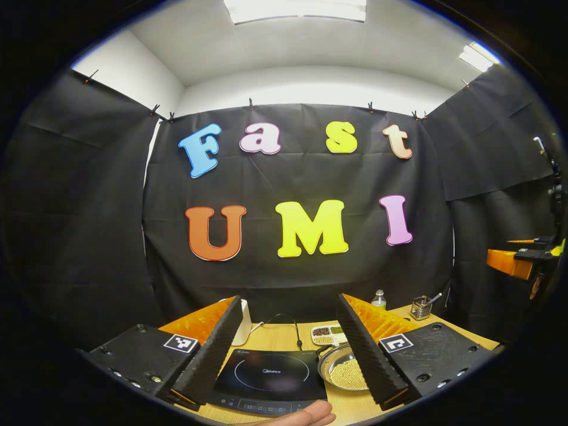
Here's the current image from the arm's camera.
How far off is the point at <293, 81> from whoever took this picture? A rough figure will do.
122 cm.
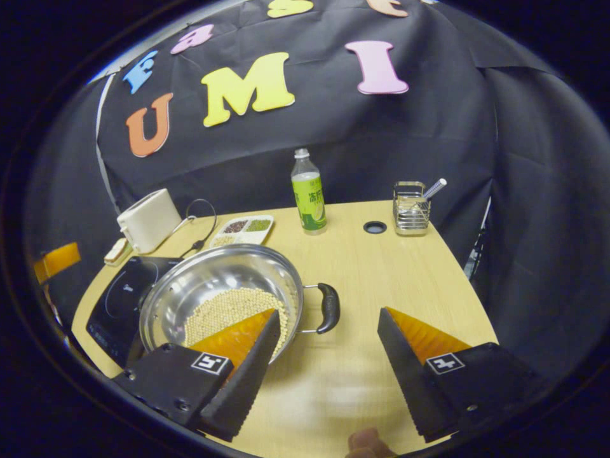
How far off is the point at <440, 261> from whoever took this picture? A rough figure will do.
31 cm.
